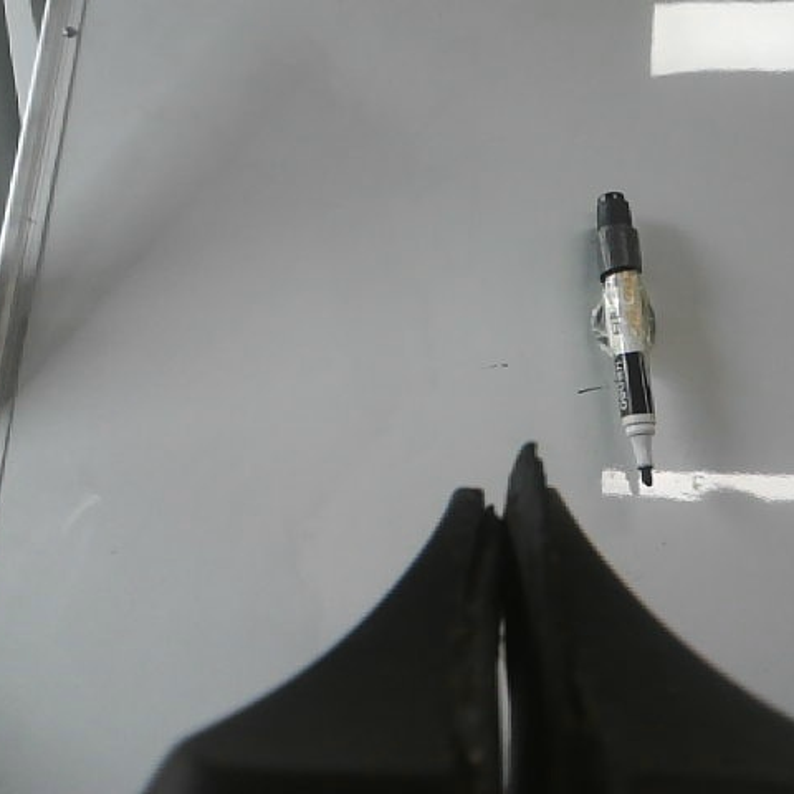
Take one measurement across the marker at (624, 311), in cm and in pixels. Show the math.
Physical size ≈ 12.1 cm
Edge pixels: (602, 195), (651, 450)
Size in pixels = √((651 − 602)² + (450 − 195)²) = 260 px
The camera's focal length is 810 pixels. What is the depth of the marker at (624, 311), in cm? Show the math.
Depth = focal length × physical size / size in pixels = 810 × 12.1 / 260 = 37.7 cm
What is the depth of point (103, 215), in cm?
40.6
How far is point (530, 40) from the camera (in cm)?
42.6
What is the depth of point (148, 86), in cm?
42.2
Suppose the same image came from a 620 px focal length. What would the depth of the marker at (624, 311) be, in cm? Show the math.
Depth = focal length × physical size / size in pixels = 620 × 12.1 / 260 = 28.9 cm
